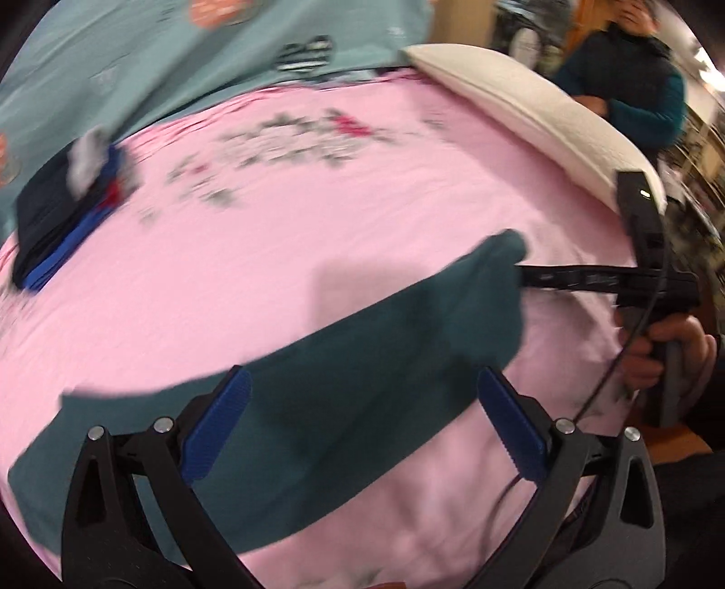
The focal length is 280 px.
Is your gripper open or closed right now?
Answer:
My gripper is open, with a wide gap between its two fingers.
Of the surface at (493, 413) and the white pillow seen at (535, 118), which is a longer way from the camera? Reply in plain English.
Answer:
Of the pair the surface at (493, 413) and the white pillow seen at (535, 118), the one farther out is the white pillow seen at (535, 118).
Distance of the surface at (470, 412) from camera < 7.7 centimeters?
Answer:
No.
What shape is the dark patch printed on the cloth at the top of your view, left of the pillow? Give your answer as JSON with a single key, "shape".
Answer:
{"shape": "heart"}
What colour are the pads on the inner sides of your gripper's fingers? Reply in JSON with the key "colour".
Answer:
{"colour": "blue"}
